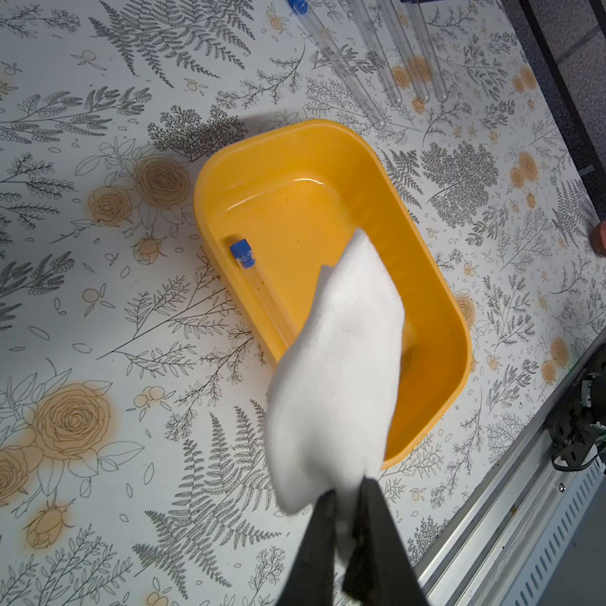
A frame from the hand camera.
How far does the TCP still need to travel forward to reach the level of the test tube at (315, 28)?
40.3 centimeters.

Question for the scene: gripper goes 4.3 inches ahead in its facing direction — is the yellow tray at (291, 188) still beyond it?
yes

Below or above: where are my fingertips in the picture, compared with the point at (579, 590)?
The fingertips appear above the point at (579, 590) in the picture.

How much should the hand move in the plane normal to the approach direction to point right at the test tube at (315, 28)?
The gripper should go 3.3 centimeters left and 17.0 centimeters up.

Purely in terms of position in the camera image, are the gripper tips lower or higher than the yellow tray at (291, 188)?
The gripper tips are lower in the camera image.

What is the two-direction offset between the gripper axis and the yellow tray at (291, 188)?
Move 5.0 centimeters left and 3.2 centimeters up.

